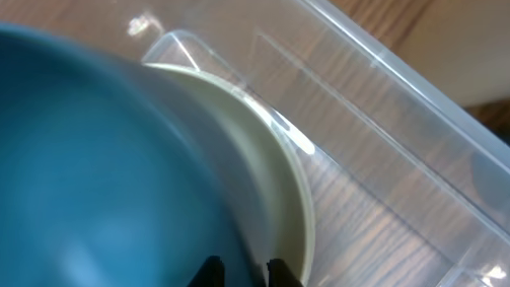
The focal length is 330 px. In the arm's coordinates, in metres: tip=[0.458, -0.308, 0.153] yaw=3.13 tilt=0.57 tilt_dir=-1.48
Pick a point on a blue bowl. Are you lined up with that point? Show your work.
Blue bowl: at (76, 218)
Going straight down, the gripper lands at: (259, 221)
Gap right in the picture ≈ -0.060 m
Gap up in the picture ≈ 0.012 m
Picture right, in the arm's axes = (cos(yaw), sin(yaw)) = (cos(3.13), sin(3.13)) = (-1.000, 0.012)
Picture up, in the arm's axes = (-sin(yaw), cos(yaw)) = (-0.012, -1.000)
Move = gap right × picture right + gap up × picture up = -0.060 × (-1.000, 0.012) + 0.012 × (-0.012, -1.000) = (0.060, -0.013) m
Goal = tip + move = (0.458, -0.308) + (0.060, -0.013) = (0.518, -0.321) m
Distance to move = √(0.060² + (-0.013)²) = 0.061 m
Lined up (within 0.02 m)? 0.061 ≥ 0.02, so no
